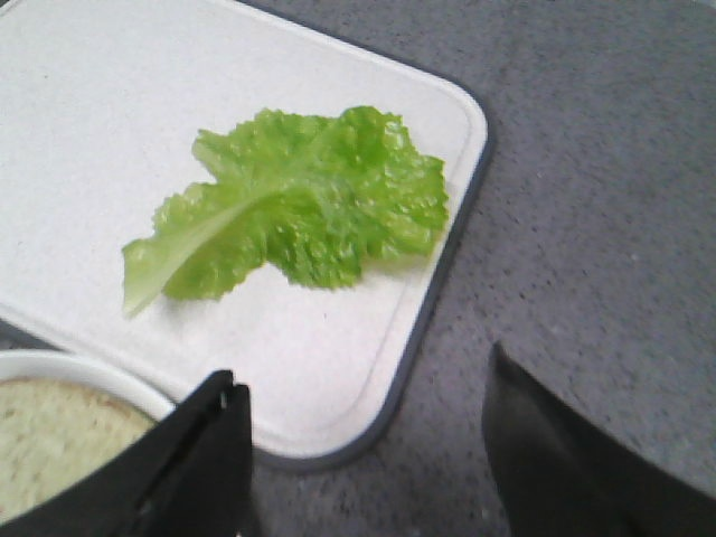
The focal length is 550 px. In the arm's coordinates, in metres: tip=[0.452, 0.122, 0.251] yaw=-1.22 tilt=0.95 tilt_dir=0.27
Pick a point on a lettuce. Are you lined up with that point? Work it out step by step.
Lettuce: pixel (297, 214)
Where the gripper would land if lowered vertically: (336, 510)
Offset right in the image ≈ -0.022 m
Offset up in the image ≈ 0.128 m
Image right, in the arm's axes = (cos(yaw), sin(yaw)) = (cos(-1.22), sin(-1.22)) = (0.344, -0.939)
Image up, in the arm's axes = (-sin(yaw), cos(yaw)) = (0.939, 0.344)
Move = offset right × image right + offset up × image up = -0.022 × (0.344, -0.939) + 0.128 × (0.939, 0.344) = (0.113, 0.065) m
Goal = tip + move = (0.452, 0.122) + (0.113, 0.065) = (0.565, 0.187) m
Length of the move = √(0.113² + 0.065²) = 0.130 m
Lined up (within 0.02 m)? 0.130 ≥ 0.02, so no
